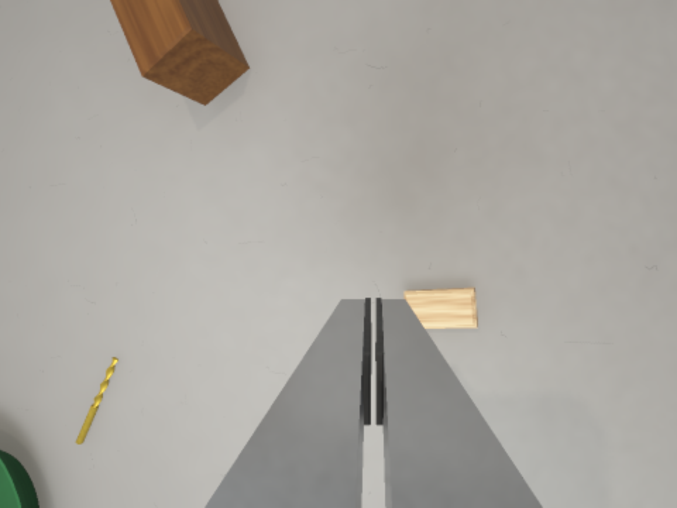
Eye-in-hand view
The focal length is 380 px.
The picture puts the block seen at 444,308 at a depth of six inches.
Straight-line distance, the block seen at 444,308 to the spot at 612,460: three inches.
The spot at 65,381 is at a depth of eleven inches.
